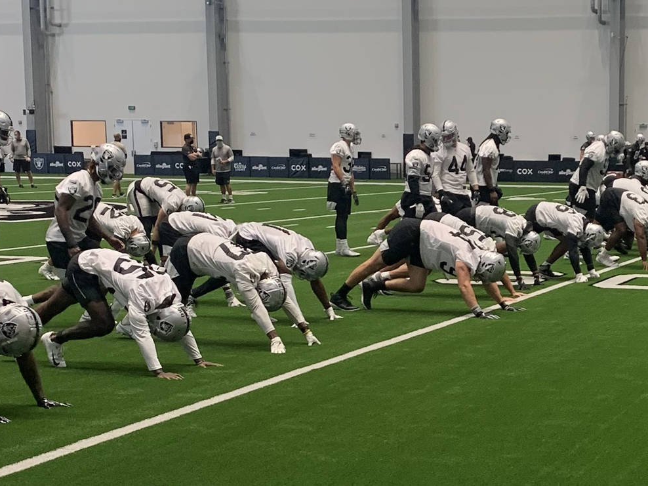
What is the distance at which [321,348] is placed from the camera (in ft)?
34.8

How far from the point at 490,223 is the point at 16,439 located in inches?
328

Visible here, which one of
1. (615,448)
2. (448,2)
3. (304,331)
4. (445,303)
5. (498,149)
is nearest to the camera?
(615,448)

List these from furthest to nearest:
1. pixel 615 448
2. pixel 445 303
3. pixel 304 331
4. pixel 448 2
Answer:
1. pixel 448 2
2. pixel 445 303
3. pixel 304 331
4. pixel 615 448

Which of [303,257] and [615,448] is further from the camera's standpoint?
[303,257]

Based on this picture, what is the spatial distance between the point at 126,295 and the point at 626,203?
9449 millimetres

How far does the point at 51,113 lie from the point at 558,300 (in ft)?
132

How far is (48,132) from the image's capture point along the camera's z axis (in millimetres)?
50321

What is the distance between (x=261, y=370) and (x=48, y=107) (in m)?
42.9

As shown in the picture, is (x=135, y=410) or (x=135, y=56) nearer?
(x=135, y=410)

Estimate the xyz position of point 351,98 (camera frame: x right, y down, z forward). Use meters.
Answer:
(1.09, -5.65, 45.95)

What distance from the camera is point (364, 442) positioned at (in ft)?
24.2

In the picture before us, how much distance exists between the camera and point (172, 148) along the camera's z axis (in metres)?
48.8

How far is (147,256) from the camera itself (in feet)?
46.4

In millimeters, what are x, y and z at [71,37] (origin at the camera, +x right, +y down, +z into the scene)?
(-10719, -8704, 49676)

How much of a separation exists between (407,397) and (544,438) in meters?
1.44

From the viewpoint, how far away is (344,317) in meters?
12.4

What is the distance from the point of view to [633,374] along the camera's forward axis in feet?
30.7

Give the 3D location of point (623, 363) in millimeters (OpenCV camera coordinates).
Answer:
(2502, 1003, 9838)

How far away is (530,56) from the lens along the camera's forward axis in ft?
141

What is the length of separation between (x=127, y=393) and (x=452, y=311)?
4928 millimetres

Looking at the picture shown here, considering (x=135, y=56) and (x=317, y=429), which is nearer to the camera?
(x=317, y=429)

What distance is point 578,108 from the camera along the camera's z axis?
1660 inches
